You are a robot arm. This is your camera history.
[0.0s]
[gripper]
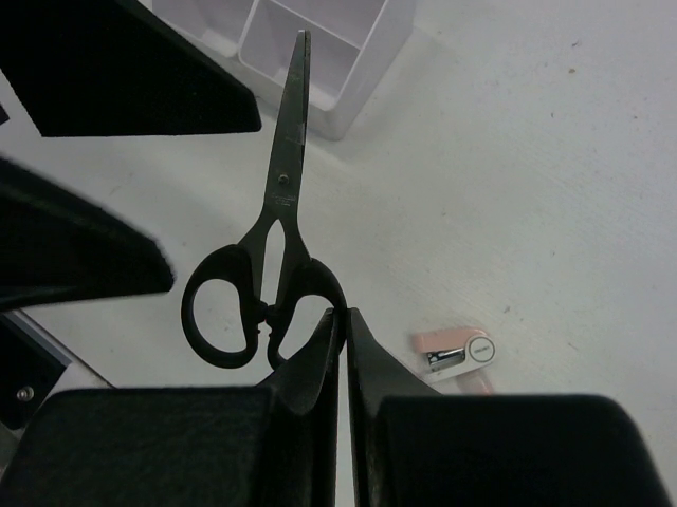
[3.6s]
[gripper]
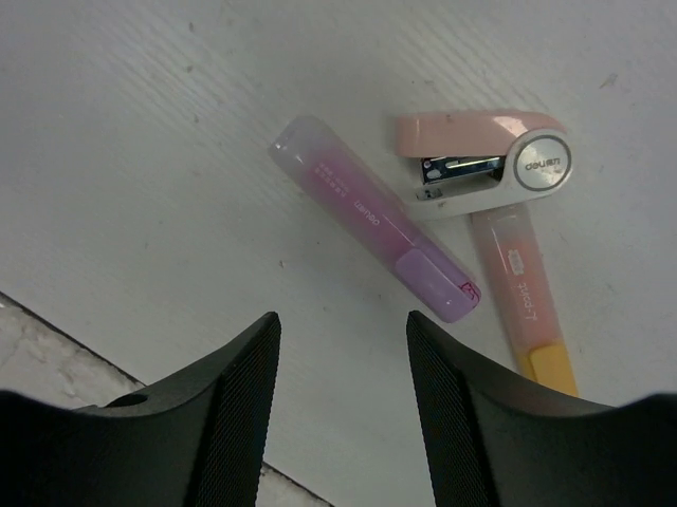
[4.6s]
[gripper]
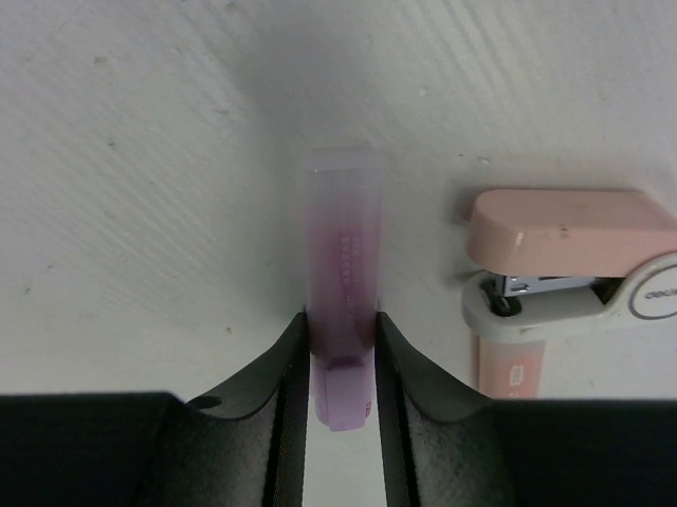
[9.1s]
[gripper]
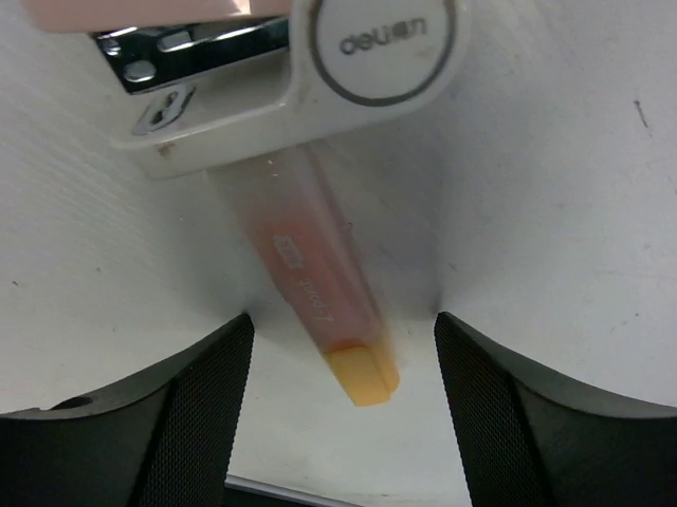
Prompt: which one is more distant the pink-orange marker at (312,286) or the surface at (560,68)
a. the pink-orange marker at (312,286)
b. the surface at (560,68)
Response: a

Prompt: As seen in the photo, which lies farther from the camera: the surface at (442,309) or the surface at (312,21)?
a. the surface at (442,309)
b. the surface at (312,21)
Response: a

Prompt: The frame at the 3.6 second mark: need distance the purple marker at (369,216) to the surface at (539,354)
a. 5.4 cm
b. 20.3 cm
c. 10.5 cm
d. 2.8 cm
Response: c

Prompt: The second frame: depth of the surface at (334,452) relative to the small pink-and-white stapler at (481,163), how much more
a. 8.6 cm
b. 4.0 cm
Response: a

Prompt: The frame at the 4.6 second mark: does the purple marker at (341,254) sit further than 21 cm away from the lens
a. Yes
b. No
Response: b

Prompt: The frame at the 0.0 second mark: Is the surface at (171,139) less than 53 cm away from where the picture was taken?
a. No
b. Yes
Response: b

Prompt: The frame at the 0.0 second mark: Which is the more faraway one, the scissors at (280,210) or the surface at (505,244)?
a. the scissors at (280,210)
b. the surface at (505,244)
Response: b

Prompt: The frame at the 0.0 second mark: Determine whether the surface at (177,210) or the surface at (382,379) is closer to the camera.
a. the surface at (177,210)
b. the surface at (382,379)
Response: b

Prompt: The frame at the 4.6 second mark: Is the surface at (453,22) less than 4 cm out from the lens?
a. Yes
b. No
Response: b

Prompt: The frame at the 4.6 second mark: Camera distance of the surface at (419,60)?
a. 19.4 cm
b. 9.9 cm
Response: b

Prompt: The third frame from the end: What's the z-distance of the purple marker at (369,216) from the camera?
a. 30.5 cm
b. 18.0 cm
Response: b

